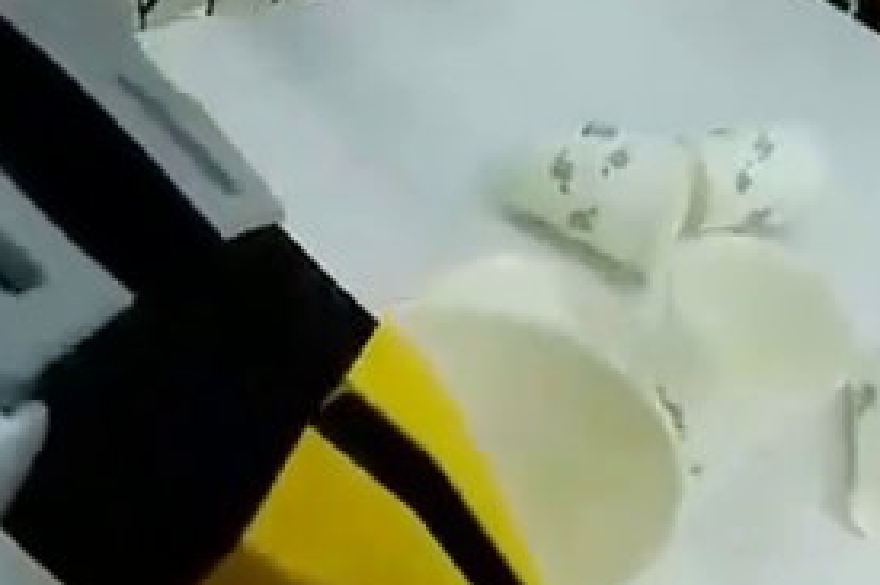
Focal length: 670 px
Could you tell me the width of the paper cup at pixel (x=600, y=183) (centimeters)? 8.2 cm
